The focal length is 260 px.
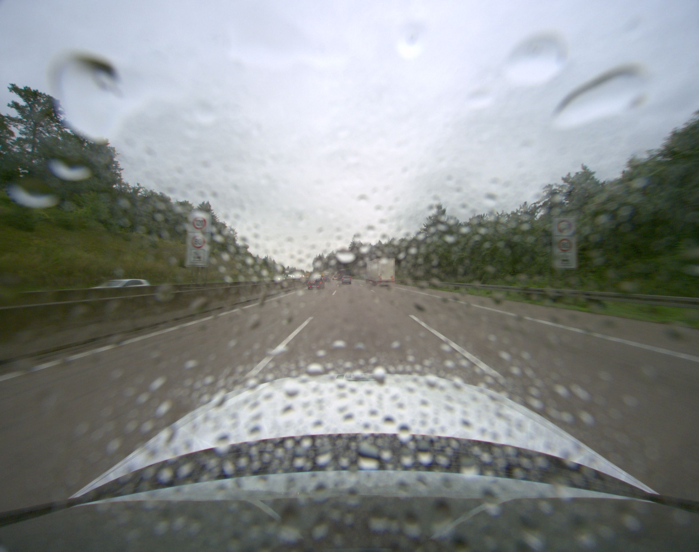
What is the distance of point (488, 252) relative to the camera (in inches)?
1058

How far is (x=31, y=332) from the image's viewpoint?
541 cm

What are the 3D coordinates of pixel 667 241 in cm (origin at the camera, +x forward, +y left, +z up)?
(1306, -1563, 162)

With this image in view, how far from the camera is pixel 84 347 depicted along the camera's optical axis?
6.19 meters

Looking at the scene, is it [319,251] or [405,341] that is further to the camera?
[319,251]

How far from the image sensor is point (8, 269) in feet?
76.9

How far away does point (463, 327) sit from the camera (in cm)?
755

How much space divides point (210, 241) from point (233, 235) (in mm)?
1424

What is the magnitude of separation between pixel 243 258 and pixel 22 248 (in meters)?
31.9

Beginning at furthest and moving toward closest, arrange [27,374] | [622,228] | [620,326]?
1. [622,228]
2. [620,326]
3. [27,374]

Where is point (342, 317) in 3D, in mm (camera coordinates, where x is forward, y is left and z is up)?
(9867, 446, -1616)

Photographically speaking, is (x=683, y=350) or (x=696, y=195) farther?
(x=696, y=195)

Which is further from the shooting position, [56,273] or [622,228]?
[56,273]

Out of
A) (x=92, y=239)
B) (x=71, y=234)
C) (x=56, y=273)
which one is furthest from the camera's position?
(x=92, y=239)

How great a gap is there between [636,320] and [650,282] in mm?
8100

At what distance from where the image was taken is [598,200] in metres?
15.0

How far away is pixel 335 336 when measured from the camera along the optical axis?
678 cm

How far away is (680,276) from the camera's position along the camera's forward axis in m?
11.0

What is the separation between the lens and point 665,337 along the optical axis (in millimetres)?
5973

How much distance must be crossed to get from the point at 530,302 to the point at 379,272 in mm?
23575

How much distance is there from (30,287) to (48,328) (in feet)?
96.8

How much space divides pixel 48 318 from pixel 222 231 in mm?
9280

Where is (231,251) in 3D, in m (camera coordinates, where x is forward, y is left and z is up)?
(14.56, 6.83, 1.25)
